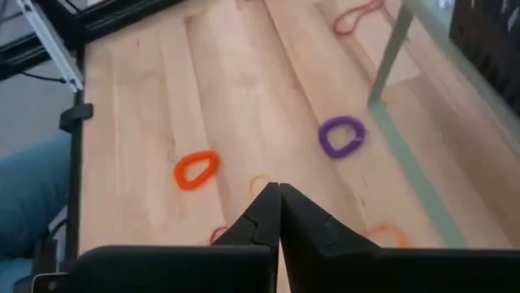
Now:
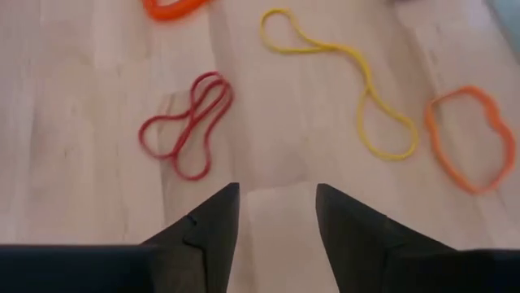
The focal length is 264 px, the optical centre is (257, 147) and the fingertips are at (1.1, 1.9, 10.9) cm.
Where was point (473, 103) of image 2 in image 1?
[390, 236]
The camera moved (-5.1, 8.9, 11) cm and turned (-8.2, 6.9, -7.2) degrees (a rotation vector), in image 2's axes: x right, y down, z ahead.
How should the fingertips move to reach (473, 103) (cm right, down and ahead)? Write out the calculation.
In image 1: (390, 236)
Lens distortion: small
Corrected for the turn = (390, 236) rotated by (8.2, -6.9, 7.2) degrees = (339, 205)
Parallax in x = 339 - 473 = -134 px
Pixels from centre = 339 - 257 = 82 px
Depth = (focal length * move right - pixels from centre * move ahead) / parallax = (264 * (-5.1) - 82 * 11) / (-134) = (-1346.4 - 902) / (-134) = -2248.4 / (-134) = 16.8 cm
Right of the camera ~ 13.9 cm
Down from the camera ~ -2.8 cm
Offset = (right, down, depth) - fingertips = (13.9, -2.8, 16.8) - (1.1, 1.9, 10.9) = (12.8, -4.7, 5.9) cm
Would closing now pinch that exact spot? no
